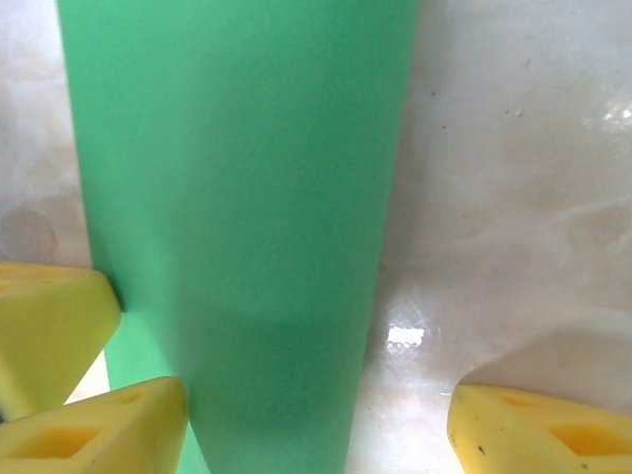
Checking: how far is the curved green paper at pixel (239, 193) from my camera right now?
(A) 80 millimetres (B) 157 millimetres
(A) 80 millimetres
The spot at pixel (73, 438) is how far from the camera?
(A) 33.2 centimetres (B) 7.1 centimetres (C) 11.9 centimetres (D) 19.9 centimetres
(B) 7.1 centimetres
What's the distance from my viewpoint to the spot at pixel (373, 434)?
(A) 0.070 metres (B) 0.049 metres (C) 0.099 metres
(C) 0.099 metres
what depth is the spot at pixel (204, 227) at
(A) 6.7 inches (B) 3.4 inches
(B) 3.4 inches
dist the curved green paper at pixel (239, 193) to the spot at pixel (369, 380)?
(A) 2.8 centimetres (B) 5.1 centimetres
(B) 5.1 centimetres
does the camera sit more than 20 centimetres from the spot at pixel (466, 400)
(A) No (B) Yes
(A) No
